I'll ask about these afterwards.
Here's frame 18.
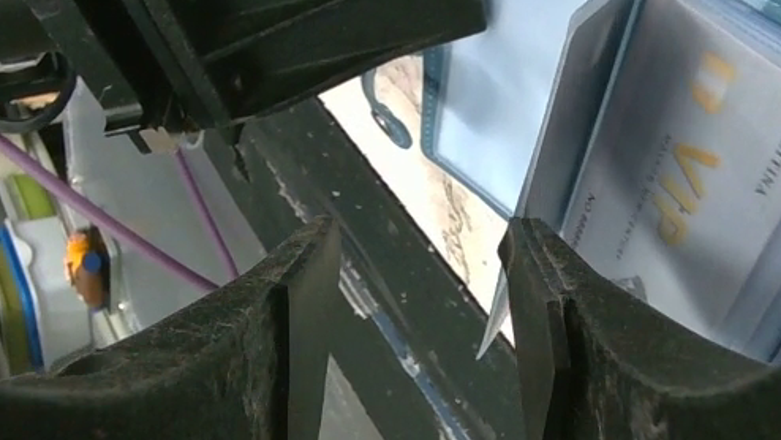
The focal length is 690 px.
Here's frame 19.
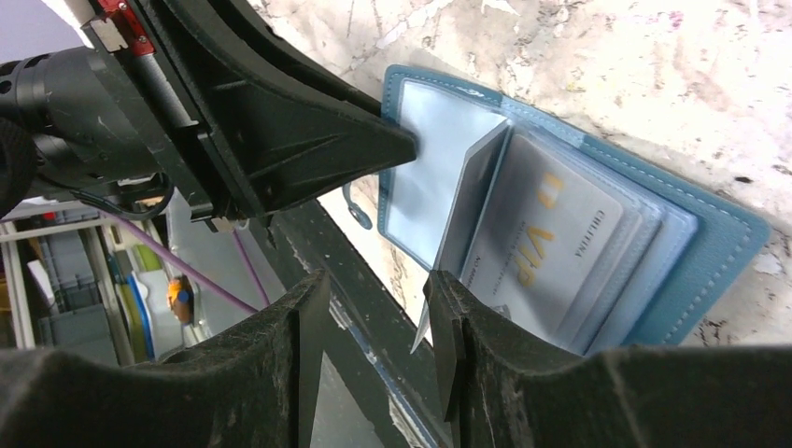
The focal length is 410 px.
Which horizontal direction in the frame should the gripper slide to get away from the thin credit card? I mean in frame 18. Left.
